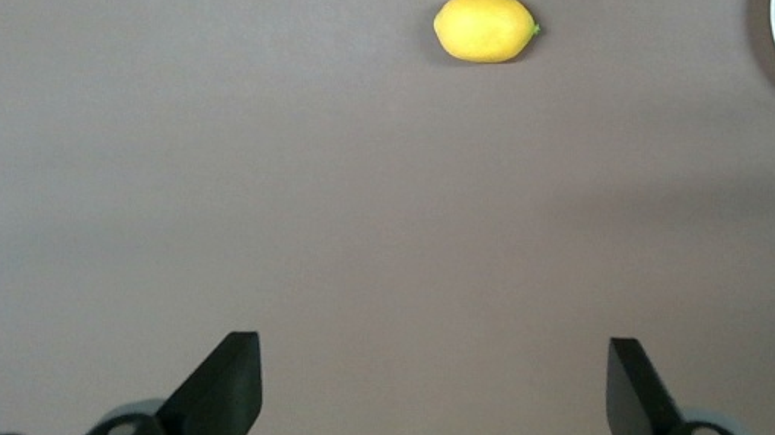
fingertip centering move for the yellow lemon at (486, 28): 0.022 meters to the right, then 0.131 meters up
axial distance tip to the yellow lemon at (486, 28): 0.357 meters
